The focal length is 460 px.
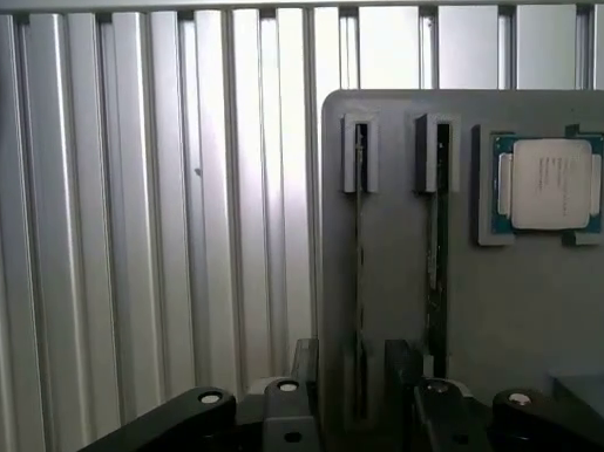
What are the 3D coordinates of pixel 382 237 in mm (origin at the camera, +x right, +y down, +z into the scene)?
(40, 5, 226)

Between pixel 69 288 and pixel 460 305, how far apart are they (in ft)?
0.653

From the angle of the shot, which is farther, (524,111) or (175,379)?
(175,379)

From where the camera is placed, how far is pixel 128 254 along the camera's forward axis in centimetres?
23.8

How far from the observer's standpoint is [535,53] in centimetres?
22.6

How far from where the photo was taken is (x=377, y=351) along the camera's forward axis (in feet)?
0.744

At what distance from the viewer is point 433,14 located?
8.95 inches

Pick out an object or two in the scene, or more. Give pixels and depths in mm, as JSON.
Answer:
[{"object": "ram", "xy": [359, 278], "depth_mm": 225}, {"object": "processor", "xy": [547, 182], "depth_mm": 210}]

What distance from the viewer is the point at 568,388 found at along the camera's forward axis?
21.8 centimetres

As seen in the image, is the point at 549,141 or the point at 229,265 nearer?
the point at 549,141

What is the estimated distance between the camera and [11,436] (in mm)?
247

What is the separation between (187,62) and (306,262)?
117 millimetres

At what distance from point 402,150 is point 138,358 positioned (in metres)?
0.172

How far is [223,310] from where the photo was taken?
0.788 ft

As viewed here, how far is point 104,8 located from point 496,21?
0.195m

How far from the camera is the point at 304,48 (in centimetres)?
22.9

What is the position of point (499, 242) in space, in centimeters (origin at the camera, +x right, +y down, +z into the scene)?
(9.3, 0.8, 21.5)

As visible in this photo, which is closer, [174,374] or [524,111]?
[524,111]
